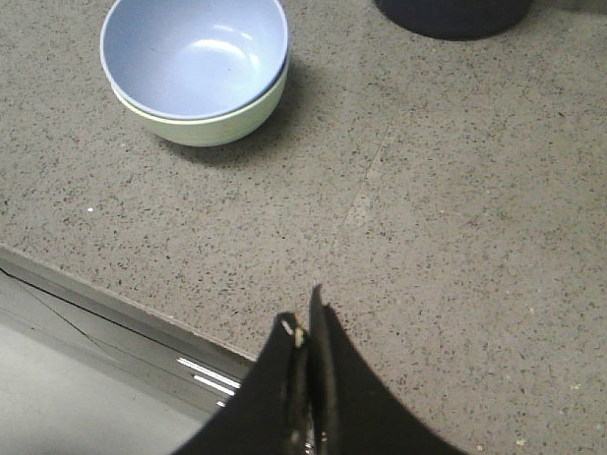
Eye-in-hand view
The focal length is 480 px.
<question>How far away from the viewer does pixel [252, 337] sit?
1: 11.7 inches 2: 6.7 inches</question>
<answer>1: 11.7 inches</answer>
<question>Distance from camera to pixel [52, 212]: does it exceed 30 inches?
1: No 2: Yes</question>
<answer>1: No</answer>
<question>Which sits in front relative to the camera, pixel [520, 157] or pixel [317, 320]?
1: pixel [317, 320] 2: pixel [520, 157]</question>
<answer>1: pixel [317, 320]</answer>
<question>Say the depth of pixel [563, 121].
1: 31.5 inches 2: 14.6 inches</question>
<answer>2: 14.6 inches</answer>
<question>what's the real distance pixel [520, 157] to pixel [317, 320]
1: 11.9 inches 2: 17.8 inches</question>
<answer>1: 11.9 inches</answer>
